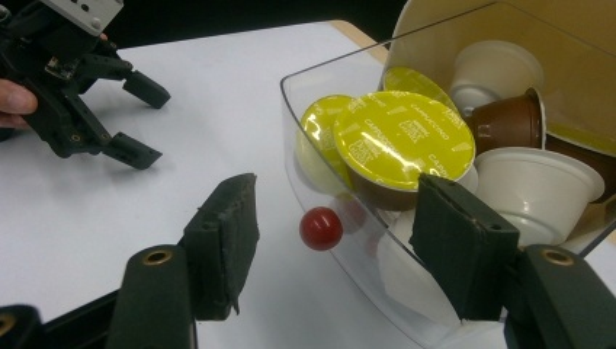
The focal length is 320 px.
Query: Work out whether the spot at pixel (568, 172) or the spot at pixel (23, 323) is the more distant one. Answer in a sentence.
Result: Given the spot at pixel (568, 172) and the spot at pixel (23, 323), the farther one from the lens is the spot at pixel (568, 172).
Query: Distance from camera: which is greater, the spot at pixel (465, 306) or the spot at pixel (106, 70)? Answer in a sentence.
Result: Of the spot at pixel (465, 306) and the spot at pixel (106, 70), the one sitting further away is the spot at pixel (106, 70).
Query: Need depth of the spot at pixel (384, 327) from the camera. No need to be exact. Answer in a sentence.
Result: The estimated depth of the spot at pixel (384, 327) from the camera is 227 mm.
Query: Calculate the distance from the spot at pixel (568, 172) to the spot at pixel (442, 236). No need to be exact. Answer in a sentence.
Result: The distance separating the spot at pixel (568, 172) and the spot at pixel (442, 236) is roughly 86 mm.
